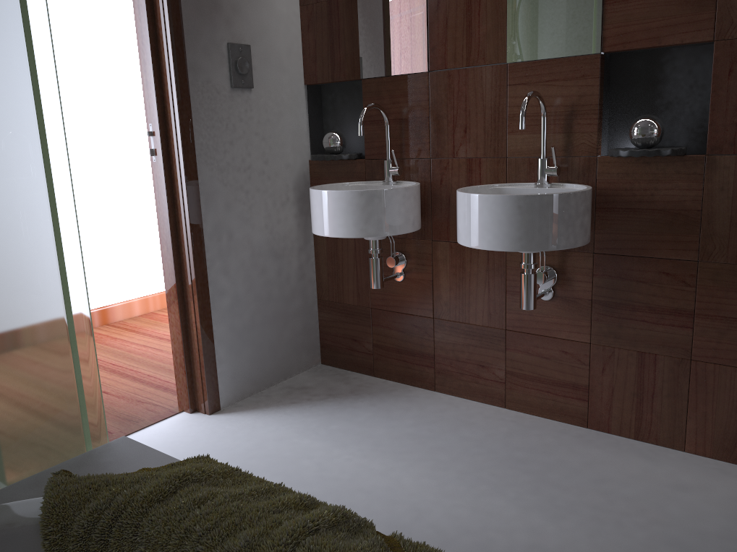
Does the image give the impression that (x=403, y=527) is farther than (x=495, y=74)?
No

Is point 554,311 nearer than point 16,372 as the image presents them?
No

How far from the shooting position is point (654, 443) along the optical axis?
2.14 meters

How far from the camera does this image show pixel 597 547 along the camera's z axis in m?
1.64

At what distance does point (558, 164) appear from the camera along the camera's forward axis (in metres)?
2.15

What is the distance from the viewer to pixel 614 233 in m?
2.09

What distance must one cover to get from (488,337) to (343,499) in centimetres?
88

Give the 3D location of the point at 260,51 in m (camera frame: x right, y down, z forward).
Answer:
(-0.43, -0.89, 2.55)

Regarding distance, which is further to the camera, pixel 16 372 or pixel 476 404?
pixel 476 404

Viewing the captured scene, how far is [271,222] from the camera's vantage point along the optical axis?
269cm

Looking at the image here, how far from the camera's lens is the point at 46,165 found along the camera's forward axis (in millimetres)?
1191

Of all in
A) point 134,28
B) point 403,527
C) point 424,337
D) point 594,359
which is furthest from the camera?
point 134,28

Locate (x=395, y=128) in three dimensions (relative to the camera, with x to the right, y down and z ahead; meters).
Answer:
(0.11, -0.58, 2.52)

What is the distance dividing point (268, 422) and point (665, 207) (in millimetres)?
1573

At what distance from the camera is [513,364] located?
2.41 meters

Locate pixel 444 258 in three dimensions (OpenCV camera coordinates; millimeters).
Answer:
(296, -69, 2502)

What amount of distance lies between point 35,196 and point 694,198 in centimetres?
176

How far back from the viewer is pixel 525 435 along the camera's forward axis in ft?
7.38

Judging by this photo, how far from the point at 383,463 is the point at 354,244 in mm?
1010

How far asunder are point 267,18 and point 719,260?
1.86 metres

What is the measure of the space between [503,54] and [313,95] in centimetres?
94

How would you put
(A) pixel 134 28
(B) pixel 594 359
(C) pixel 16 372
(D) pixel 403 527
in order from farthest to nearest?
(A) pixel 134 28 > (B) pixel 594 359 > (D) pixel 403 527 > (C) pixel 16 372

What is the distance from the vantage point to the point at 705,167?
1.89 meters
